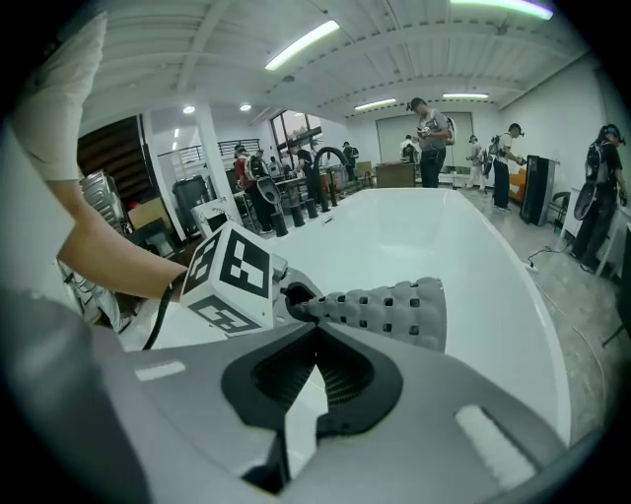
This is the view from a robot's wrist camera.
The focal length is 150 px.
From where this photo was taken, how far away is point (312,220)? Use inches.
25.1 inches from the camera.
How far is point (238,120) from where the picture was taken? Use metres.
That's 6.168 metres.
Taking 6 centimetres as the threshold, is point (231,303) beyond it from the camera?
Yes
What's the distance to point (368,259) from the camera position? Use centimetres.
105.5 centimetres or so.
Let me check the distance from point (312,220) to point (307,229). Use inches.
Roughly 2.1 inches in a straight line.
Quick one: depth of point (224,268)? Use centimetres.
10.4 centimetres or so.
